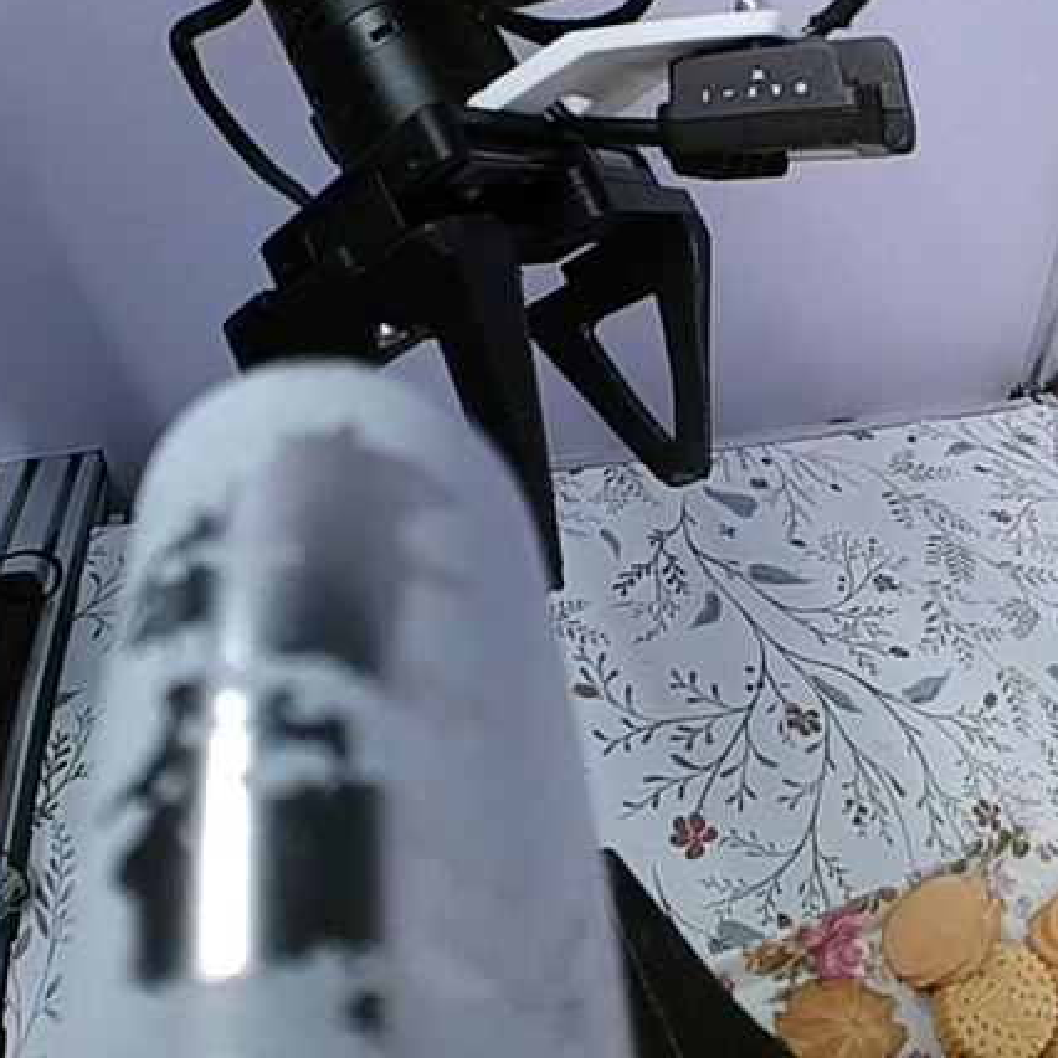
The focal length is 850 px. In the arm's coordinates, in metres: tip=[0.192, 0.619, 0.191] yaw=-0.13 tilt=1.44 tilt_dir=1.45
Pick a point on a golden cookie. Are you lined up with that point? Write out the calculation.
Golden cookie: pixel (838, 1019)
Spot straight below the gripper: below the picture
Error right in the picture ≈ 0.121 m
Error up in the picture ≈ 0.022 m
Picture right, in the arm's axes = (cos(yaw), sin(yaw)) = (cos(-0.13), sin(-0.13)) = (0.992, -0.130)
Picture up, in the arm's axes = (-sin(yaw), cos(yaw)) = (0.130, 0.992)
Move = error right · picture right + error up · picture up = 0.121 · (0.992, -0.130) + 0.022 · (0.130, 0.992) = (0.123, 0.006) m
Target = tip + move = (0.192, 0.619) + (0.123, 0.006) = (0.315, 0.625) m
Distance to move = √(0.123² + 0.006²) = 0.123 m
Lined up (within 0.02 m)? 0.123 ≥ 0.02, so no
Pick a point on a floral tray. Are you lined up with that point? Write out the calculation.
Floral tray: pixel (1026, 870)
Spot straight below the gripper: below the picture
Error right in the picture ≈ 0.221 m
Error up in the picture ≈ 0.061 m
Picture right, in the arm's axes = (cos(yaw), sin(yaw)) = (cos(-0.13), sin(-0.13)) = (0.992, -0.130)
Picture up, in the arm's axes = (-sin(yaw), cos(yaw)) = (0.130, 0.992)
Move = error right · picture right + error up · picture up = 0.221 · (0.992, -0.130) + 0.061 · (0.130, 0.992) = (0.227, 0.032) m
Target = tip + move = (0.192, 0.619) + (0.227, 0.032) = (0.419, 0.651) m
Distance to move = √(0.227² + 0.032²) = 0.229 m
Lined up (within 0.02 m)? 0.229 ≥ 0.02, so no
